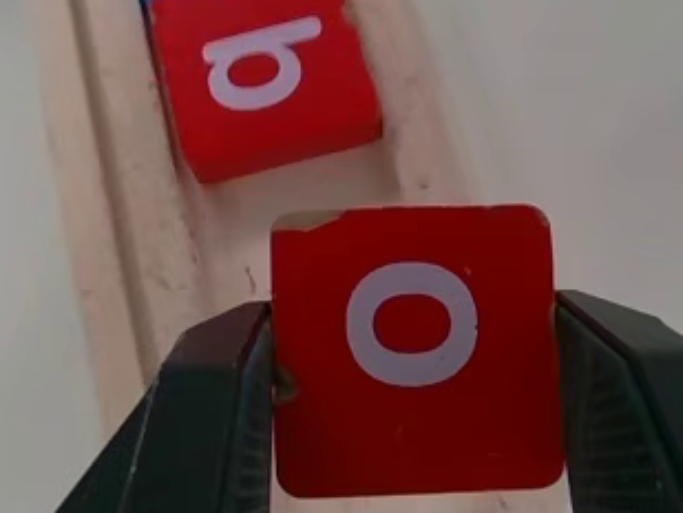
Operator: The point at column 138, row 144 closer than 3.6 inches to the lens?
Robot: no
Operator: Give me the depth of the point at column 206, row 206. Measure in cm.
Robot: 13.5 centimeters
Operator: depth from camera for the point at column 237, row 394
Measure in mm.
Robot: 75 millimeters
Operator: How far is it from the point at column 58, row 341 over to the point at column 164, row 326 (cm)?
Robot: 2.4 centimeters
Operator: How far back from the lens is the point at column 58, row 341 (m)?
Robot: 0.139 meters
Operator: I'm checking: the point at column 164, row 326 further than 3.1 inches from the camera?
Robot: yes
